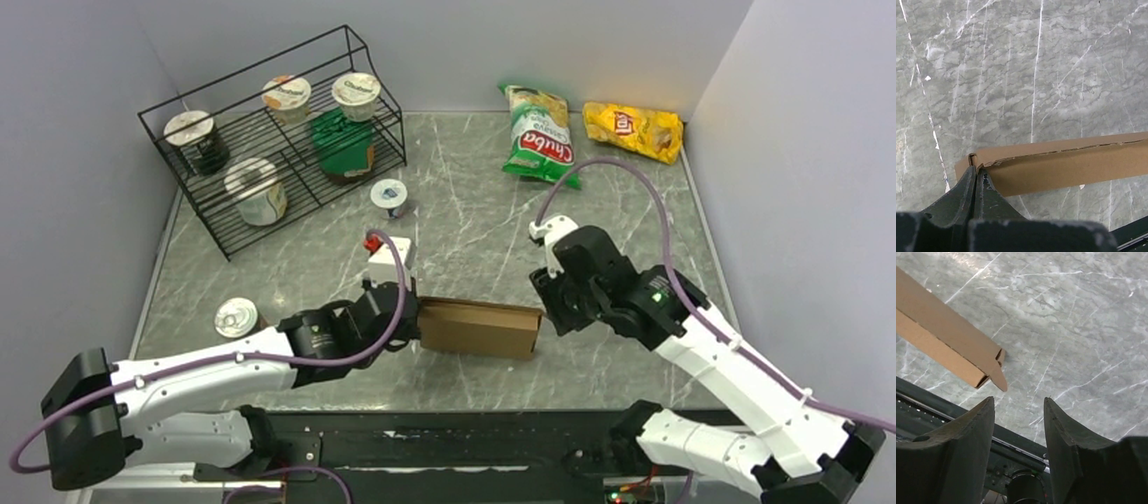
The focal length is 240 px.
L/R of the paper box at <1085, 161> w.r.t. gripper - right
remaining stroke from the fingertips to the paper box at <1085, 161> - 0.6in
